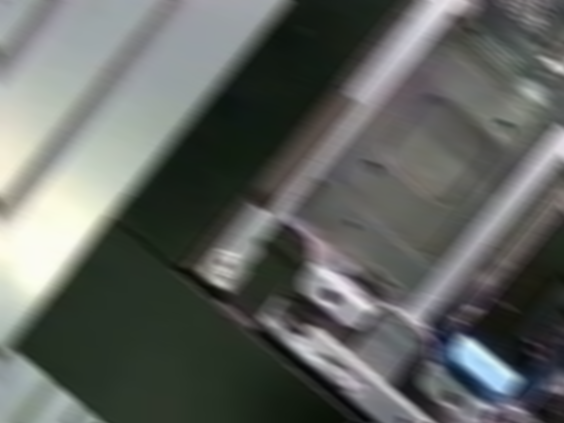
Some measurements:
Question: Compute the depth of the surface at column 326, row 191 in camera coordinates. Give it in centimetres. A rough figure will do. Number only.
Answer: 35

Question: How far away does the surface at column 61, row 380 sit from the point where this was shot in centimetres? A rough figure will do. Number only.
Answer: 18

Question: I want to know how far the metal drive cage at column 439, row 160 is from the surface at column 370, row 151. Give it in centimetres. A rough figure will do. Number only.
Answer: 3

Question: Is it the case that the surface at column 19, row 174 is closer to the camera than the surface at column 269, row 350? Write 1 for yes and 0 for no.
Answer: 0

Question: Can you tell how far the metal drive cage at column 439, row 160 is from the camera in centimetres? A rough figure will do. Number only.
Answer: 34

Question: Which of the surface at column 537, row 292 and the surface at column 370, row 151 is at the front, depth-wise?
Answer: surface at column 537, row 292

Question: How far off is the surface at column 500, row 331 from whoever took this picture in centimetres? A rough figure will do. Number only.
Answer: 19

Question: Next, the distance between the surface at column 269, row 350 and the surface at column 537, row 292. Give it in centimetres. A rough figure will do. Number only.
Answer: 6

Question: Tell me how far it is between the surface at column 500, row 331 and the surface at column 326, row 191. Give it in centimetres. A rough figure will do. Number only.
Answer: 17

